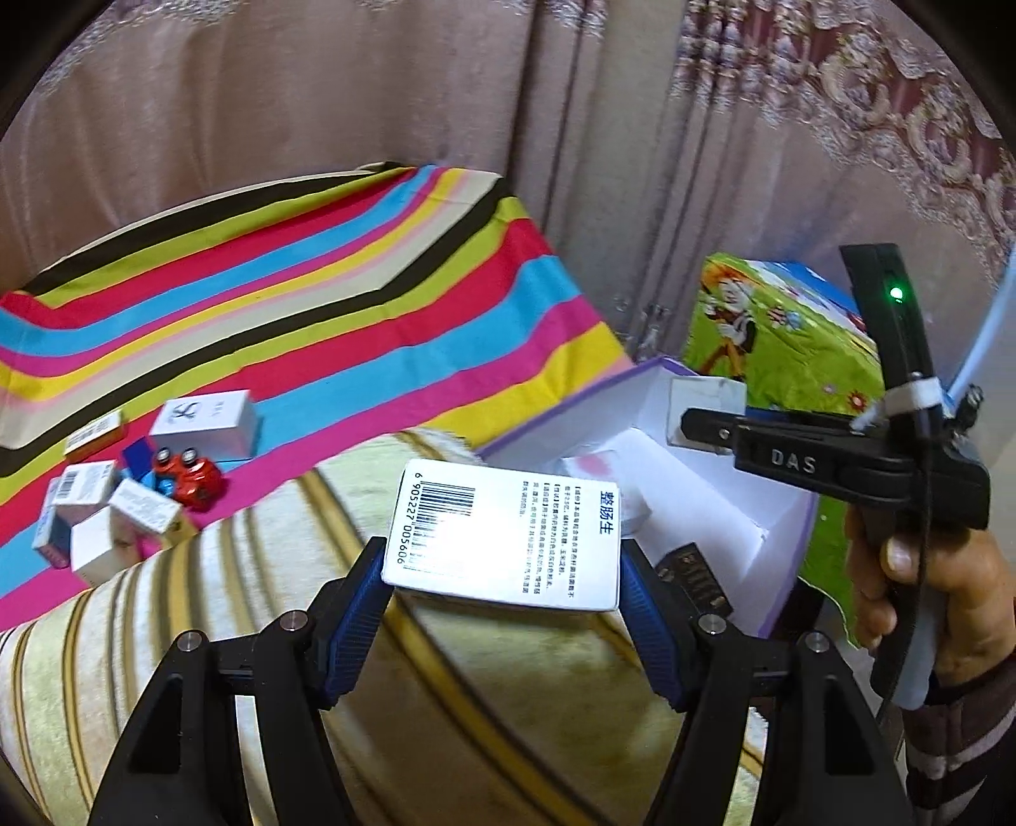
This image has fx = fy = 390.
Prompt: How much length does the barcode carton at (474,532) have (centimetres)? Just the number.
Response: 6.4

Prompt: Say which is nearer to the lens: the white cube box at (216,426) or the larger white box at (749,523).
Response: white cube box

Prompt: Camera distance of the barcode carton at (474,532) (centimetres)? Just the number.
Response: 10.3

